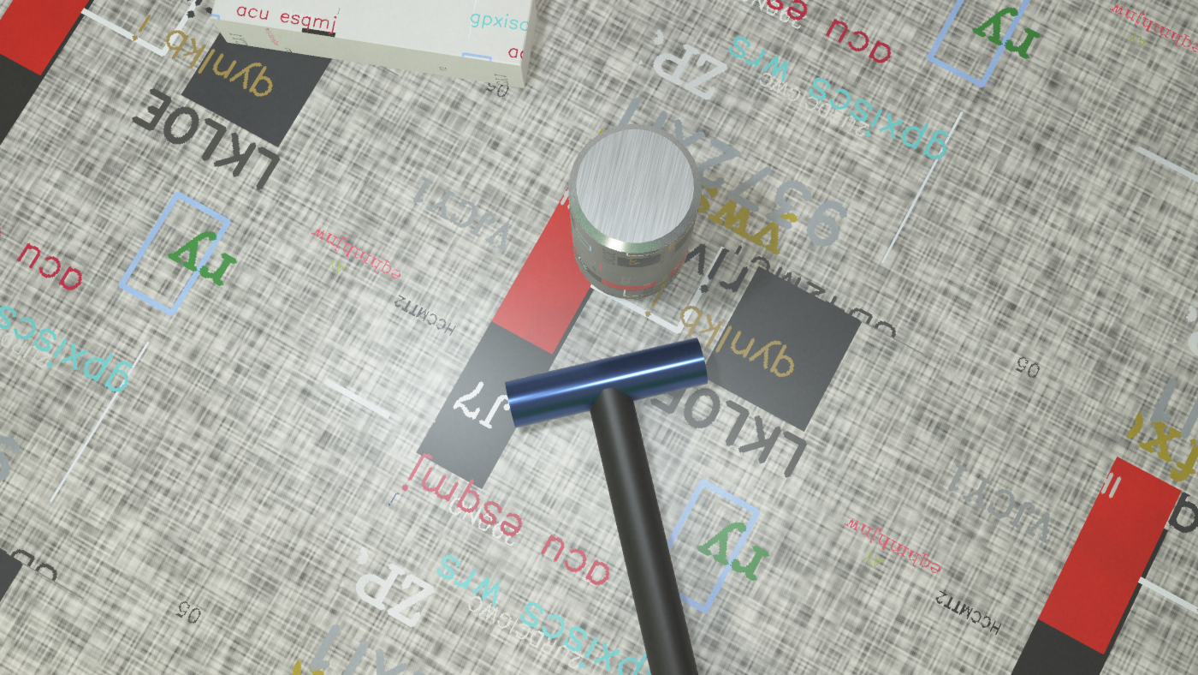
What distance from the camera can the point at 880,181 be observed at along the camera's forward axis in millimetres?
819

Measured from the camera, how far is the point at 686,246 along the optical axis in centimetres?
74.9

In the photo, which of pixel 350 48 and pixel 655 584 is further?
pixel 350 48

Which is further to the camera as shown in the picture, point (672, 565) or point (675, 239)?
point (672, 565)

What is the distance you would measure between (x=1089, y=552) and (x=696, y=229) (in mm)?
284

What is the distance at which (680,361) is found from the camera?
77.5cm

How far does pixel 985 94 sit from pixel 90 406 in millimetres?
548

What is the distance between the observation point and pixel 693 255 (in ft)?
2.66

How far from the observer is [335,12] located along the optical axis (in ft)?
2.62

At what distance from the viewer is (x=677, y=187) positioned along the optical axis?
0.69 metres

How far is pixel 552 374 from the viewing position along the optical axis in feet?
2.55

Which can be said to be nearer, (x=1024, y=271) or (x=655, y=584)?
(x=655, y=584)

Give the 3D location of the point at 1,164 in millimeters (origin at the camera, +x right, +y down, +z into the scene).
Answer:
(-350, -101, 823)

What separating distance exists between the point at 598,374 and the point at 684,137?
155mm

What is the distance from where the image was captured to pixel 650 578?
29.74 inches

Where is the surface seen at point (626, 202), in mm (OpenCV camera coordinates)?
(14, -66, 692)

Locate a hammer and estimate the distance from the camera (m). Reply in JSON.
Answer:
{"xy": [627, 472], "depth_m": 0.765}

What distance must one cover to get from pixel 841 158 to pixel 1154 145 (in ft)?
0.60
